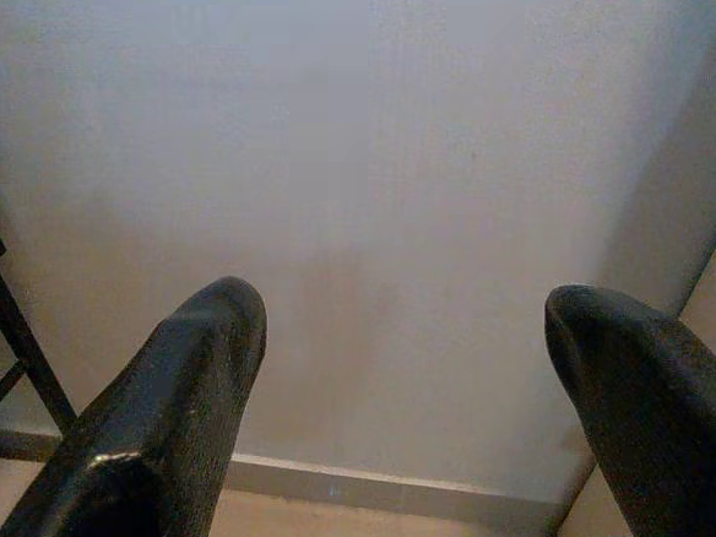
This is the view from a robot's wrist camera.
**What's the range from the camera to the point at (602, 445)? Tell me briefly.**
From where the picture was taken, the point at (602, 445) is about 81 mm away.

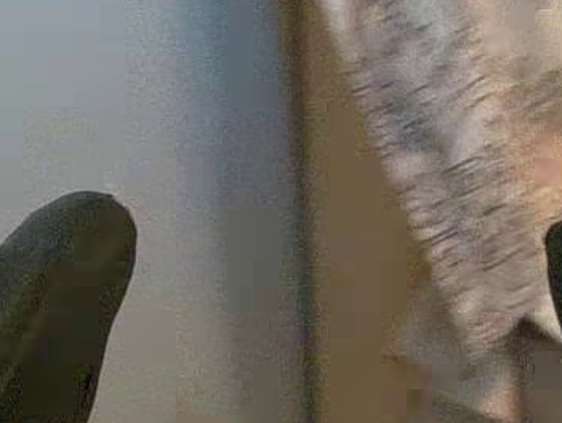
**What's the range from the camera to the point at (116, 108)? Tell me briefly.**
From where the picture was taken, the point at (116, 108) is about 424 mm away.

